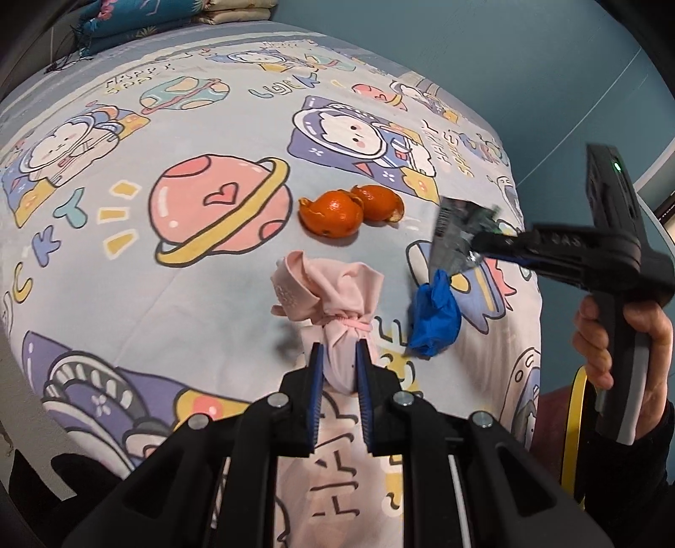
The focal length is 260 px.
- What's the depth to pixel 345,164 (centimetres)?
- Approximately 33.1 cm.
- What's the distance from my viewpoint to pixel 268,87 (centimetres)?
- Approximately 38.8 cm.
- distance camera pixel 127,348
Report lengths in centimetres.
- Approximately 13.7 cm.
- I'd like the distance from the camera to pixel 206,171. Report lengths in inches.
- Approximately 9.5 in.
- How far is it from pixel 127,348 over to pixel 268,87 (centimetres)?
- Approximately 50.7 cm.
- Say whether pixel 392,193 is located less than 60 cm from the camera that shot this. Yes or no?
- Yes.
